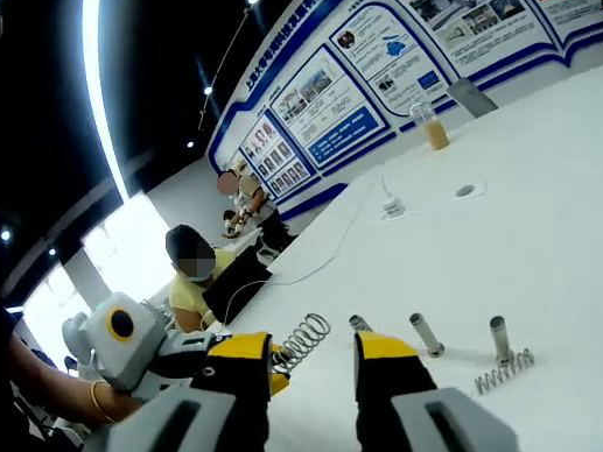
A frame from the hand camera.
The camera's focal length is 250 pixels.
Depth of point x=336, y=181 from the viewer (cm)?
I'd estimate 305.0 centimeters.
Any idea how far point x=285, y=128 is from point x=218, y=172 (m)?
I get 2.424 meters.
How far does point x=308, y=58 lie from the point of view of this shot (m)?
Estimated at 2.104 meters.
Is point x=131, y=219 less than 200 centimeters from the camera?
no
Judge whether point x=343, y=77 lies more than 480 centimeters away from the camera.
no
